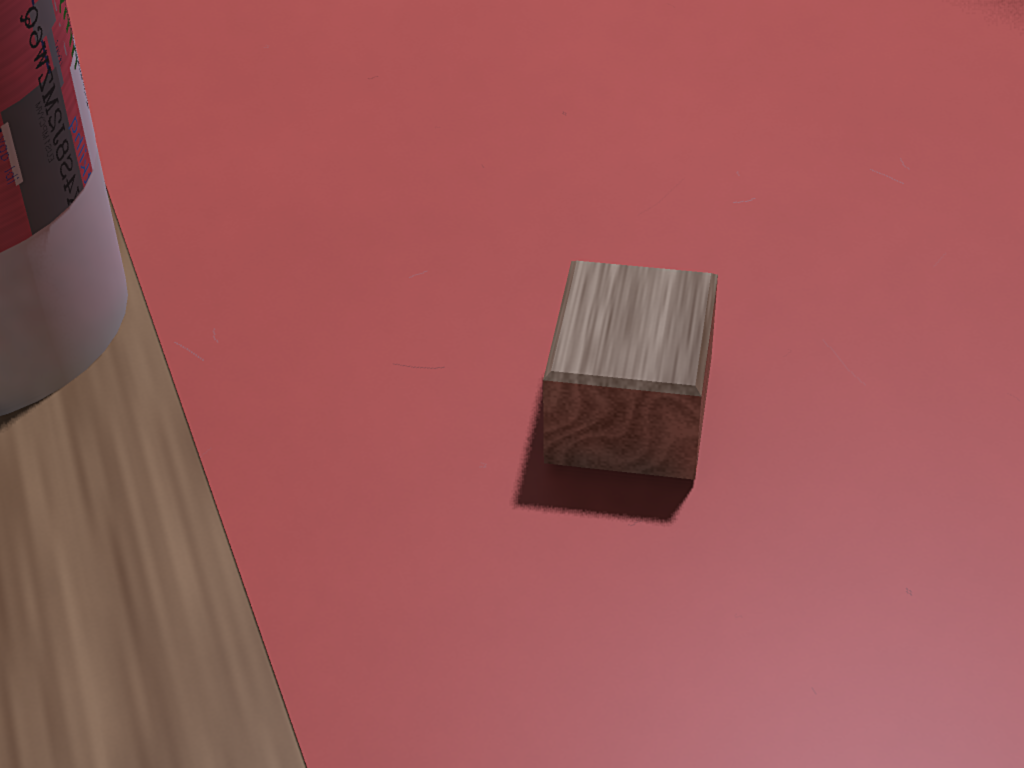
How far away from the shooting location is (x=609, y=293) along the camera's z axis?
13.93 inches

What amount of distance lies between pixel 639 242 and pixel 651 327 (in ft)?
0.22

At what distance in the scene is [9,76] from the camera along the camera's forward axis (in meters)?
0.33

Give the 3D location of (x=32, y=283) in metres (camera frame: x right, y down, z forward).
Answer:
(-0.098, -0.021, 0.355)

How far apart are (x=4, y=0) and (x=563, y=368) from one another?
12.5 cm

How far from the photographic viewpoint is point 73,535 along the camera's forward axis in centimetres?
34.3

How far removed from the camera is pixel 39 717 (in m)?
0.31

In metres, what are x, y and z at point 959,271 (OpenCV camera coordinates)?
(0.103, -0.026, 0.398)

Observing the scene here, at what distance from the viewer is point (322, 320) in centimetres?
38.9

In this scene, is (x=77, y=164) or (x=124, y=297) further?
(x=124, y=297)

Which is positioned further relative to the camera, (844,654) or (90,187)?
(90,187)

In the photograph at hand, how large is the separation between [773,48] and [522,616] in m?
0.21

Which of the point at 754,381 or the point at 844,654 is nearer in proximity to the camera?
the point at 844,654

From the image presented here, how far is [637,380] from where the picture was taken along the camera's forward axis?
1.097ft

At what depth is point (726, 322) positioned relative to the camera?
38.6 cm

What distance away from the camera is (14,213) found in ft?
1.12
